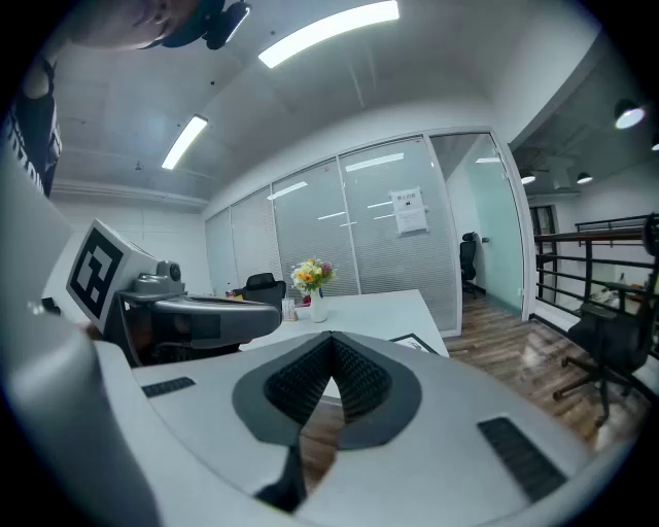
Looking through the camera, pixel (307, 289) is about 0.8 meters away.
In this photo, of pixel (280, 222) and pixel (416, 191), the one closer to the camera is pixel (416, 191).
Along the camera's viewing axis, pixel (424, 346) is 0.4 meters out.
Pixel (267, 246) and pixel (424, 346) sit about 2.3 meters from each other.
